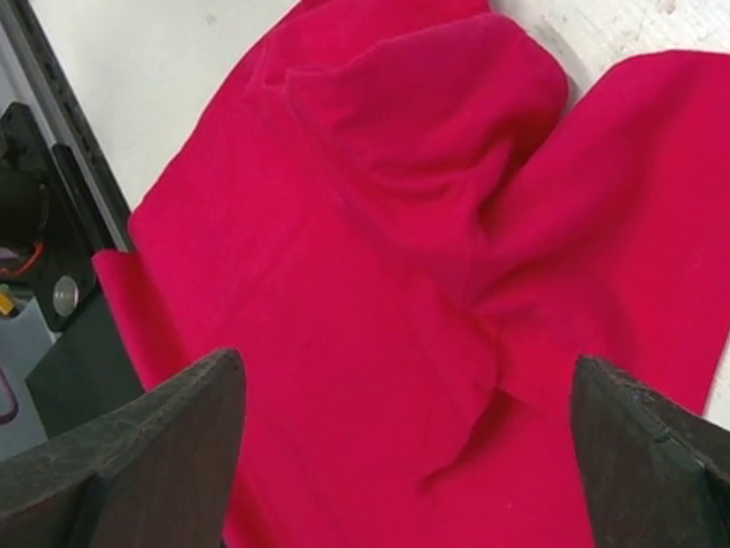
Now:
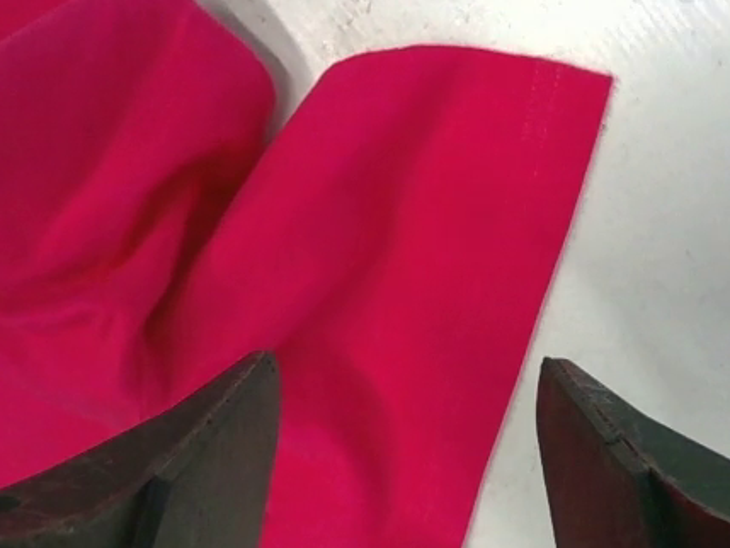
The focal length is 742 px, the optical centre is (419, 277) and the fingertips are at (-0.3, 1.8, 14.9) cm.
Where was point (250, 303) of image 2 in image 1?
[549, 205]
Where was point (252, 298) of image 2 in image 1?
[551, 201]
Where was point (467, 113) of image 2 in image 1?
[706, 93]
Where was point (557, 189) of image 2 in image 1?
out of view
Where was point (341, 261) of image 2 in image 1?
[611, 190]
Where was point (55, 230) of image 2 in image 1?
[435, 136]
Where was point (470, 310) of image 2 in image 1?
[705, 238]
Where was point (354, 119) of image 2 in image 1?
[627, 95]
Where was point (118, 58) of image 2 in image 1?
[481, 50]
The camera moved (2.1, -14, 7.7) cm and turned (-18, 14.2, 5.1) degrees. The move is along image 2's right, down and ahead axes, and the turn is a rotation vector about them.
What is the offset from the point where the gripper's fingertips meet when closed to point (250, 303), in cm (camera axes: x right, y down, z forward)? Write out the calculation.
Match in image 1: (549, 205)
Lens distortion: small
Corrected for the turn = (549, 205) rotated by (18, -14.2, -5.1) degrees = (347, -49)
Parallax in y = -49 − 303 = -352 px
Pixels from centre = -49 − 277 = -326 px
Depth = (focal length × move down − pixels from centre × move ahead) ÷ parallax = (742 × (-14) − (-326) × 7.7) ÷ (-352) = (-10388 − (-2510.2)) ÷ (-352) = -7877.8 ÷ (-352) = 22.4 cm
Right of the camera = (x − centre x) × depth ÷ focal length = (250 − 419) × 22.4 ÷ 742 = -5.1 cm
Down from the camera = (y − centre y) × depth ÷ focal length = (303 − 277) × 22.4 ÷ 742 = 0.8 cm
Offset = (right, down, depth) − fingertips = (-5.1, 0.8, 22.4) − (-0.3, 1.8, 14.9) = (-4.8, -1.0, 7.5) cm
If I closed now, would that point be between the fingertips? no
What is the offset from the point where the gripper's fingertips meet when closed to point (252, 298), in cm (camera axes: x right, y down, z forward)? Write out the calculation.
Match in image 1: (551, 201)
Lens distortion: small
Corrected for the turn = (551, 201) rotated by (18, -14.2, -5.1) degrees = (349, -53)
Parallax in y = -53 − 298 = -351 px
Pixels from centre = -53 − 277 = -330 px
Depth = (focal length × move down − pixels from centre × move ahead) ÷ parallax = (742 × (-14) − (-330) × 7.7) ÷ (-351) = (-10388 − (-2541)) ÷ (-351) = -7847 ÷ (-351) = 22.4 cm
Right of the camera = (x − centre x) × depth ÷ focal length = (252 − 419) × 22.4 ÷ 742 = -5.0 cm
Down from the camera = (y − centre y) × depth ÷ focal length = (298 − 277) × 22.4 ÷ 742 = 0.6 cm
Offset = (right, down, depth) − fingertips = (-5.0, 0.6, 22.4) − (-0.3, 1.8, 14.9) = (-4.7, -1.2, 7.5) cm
If I closed now, would that point be between the fingertips? no
